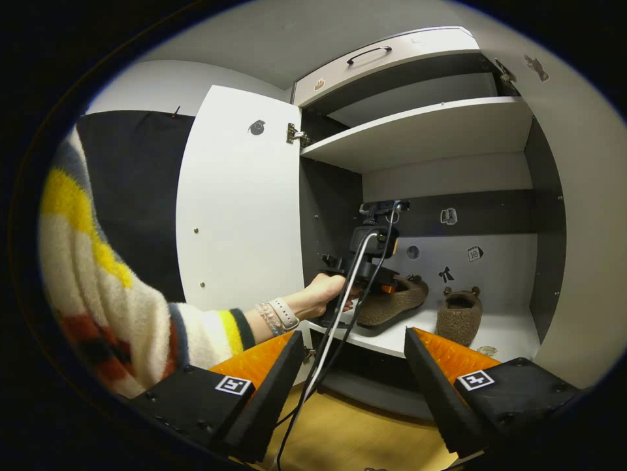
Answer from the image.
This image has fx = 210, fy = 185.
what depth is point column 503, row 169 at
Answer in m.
Measured from the camera, point column 503, row 169 is 0.32 meters away.
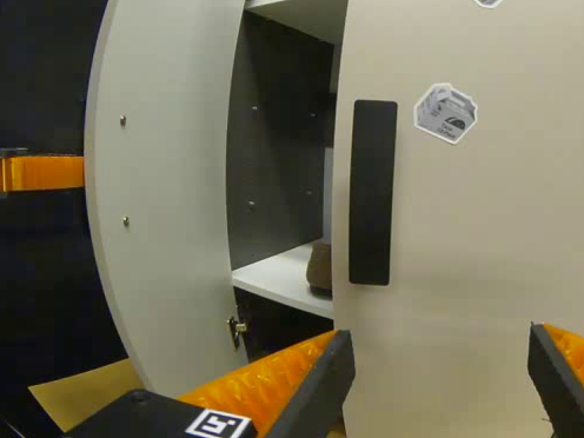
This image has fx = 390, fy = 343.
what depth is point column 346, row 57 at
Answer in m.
Measured from the camera, point column 346, row 57 is 0.29 meters away.
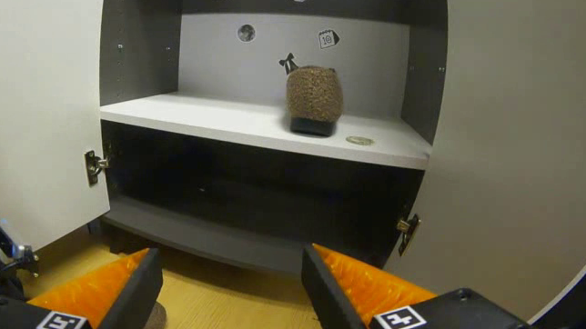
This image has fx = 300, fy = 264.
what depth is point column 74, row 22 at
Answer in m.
Measured from the camera, point column 74, row 22 is 0.26 meters away.
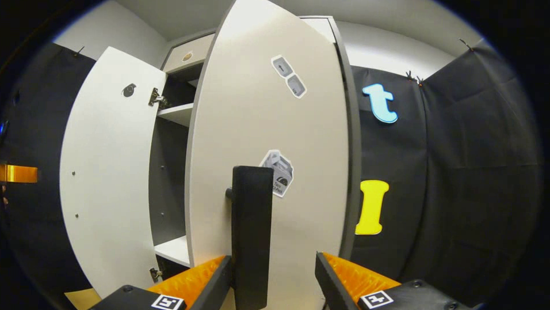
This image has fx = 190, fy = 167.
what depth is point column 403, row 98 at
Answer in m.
Measured from the camera, point column 403, row 98 is 0.84 meters away.
